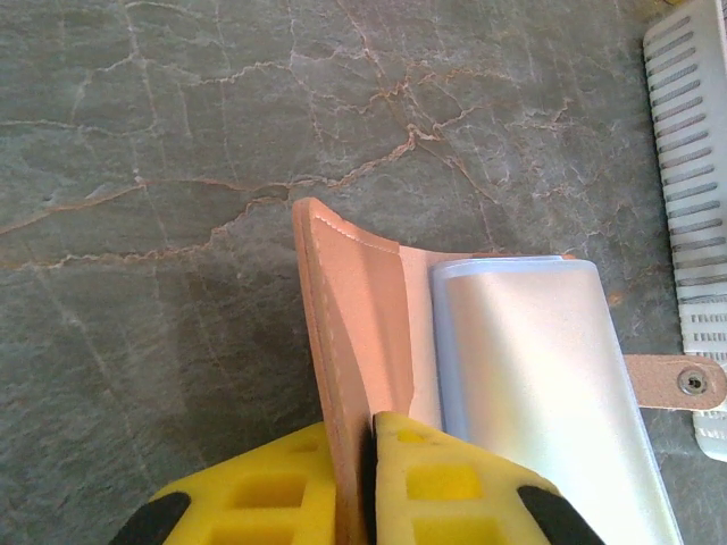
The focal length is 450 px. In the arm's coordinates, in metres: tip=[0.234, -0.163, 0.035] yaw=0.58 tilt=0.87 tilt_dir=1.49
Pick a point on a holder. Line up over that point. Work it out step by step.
Holder: pixel (693, 170)
Going straight down, the gripper lands at: (304, 425)
Error right in the image: about 0.218 m
Error up in the image: about 0.113 m
Image right, in the arm's axes = (cos(yaw), sin(yaw)) = (cos(0.58), sin(0.58)) = (0.836, 0.548)
Image up, in the arm's axes = (-sin(yaw), cos(yaw)) = (-0.548, 0.836)
Move = error right * image right + error up * image up = 0.218 * (0.836, 0.548) + 0.113 * (-0.548, 0.836) = (0.120, 0.214) m
Goal = tip + move = (0.234, -0.163) + (0.120, 0.214) = (0.354, 0.051) m
Distance to move = sqrt(0.120^2 + 0.214^2) = 0.245 m
Already lined up (within 0.02 m)? 0.245 >= 0.02, so no
